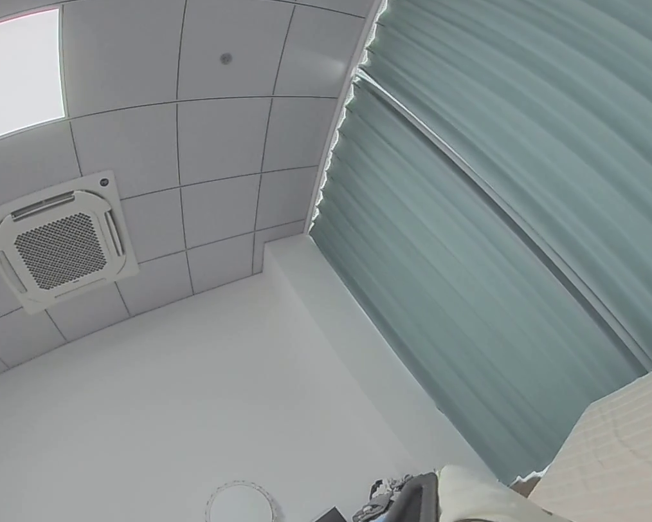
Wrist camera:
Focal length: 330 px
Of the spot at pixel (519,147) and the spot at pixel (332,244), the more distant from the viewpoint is the spot at pixel (332,244).
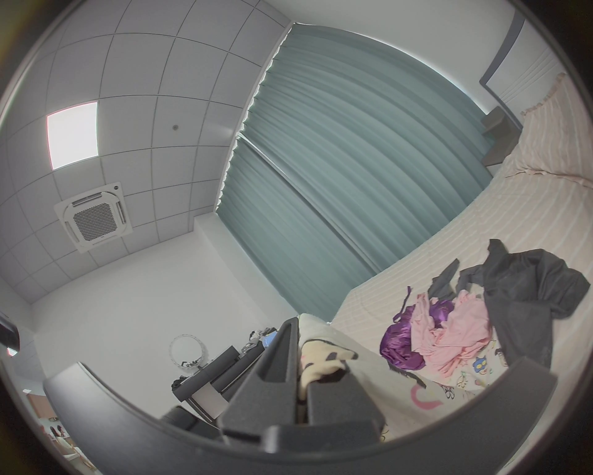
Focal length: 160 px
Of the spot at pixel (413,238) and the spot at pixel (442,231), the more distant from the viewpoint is the spot at pixel (413,238).
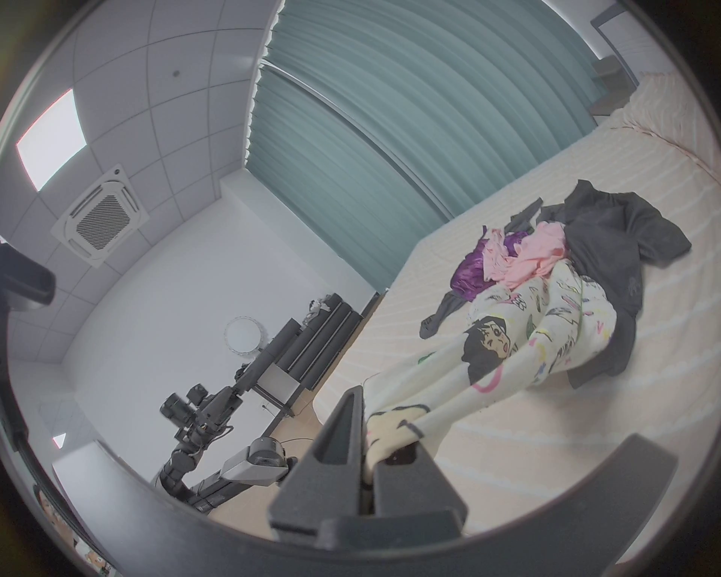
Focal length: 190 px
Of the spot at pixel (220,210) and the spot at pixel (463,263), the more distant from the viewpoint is the spot at pixel (220,210).
